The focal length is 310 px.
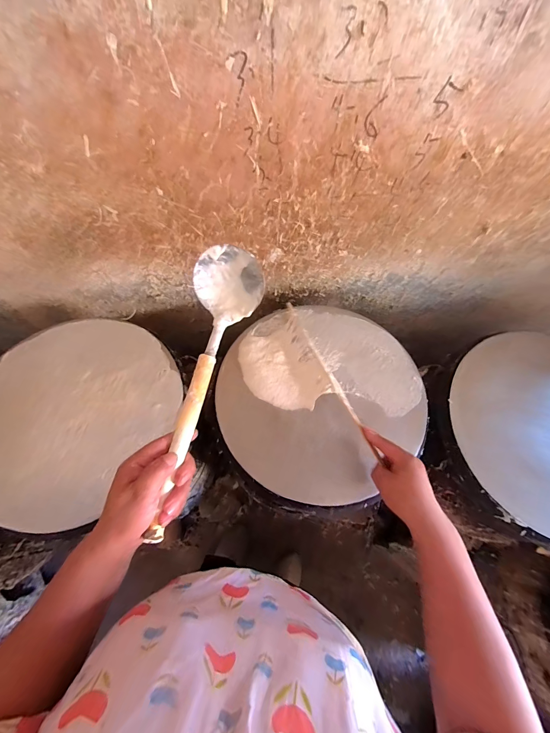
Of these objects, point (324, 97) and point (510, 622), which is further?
point (510, 622)

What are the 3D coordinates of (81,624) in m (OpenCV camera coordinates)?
(-0.194, 0.260, 0.311)

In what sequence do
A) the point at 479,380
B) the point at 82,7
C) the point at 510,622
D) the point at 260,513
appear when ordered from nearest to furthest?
1. the point at 82,7
2. the point at 479,380
3. the point at 510,622
4. the point at 260,513

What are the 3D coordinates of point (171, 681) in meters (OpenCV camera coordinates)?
(-0.083, 0.254, 0.248)

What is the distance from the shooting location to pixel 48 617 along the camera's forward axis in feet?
0.989

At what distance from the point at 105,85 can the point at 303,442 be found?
1.747ft

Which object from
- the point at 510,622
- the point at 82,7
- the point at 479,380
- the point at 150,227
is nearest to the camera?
the point at 82,7

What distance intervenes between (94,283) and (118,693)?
2.147ft

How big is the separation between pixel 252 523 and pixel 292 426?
802 mm

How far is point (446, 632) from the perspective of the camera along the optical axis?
1.088 feet

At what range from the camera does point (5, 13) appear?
0.949 ft

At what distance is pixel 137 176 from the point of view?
0.442 meters

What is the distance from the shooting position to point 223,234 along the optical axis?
1.769 feet

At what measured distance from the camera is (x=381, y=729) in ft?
0.801

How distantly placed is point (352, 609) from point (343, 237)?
131.1cm

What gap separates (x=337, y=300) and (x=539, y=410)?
444mm

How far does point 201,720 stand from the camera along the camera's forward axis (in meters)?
0.229

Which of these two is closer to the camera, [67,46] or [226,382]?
[67,46]

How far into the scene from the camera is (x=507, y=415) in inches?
22.26

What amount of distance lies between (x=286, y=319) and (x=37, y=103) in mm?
449

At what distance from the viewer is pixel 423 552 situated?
37.2cm

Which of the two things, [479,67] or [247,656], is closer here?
[247,656]

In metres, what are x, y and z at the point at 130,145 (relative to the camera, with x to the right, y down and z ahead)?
(-0.187, -0.287, 0.401)
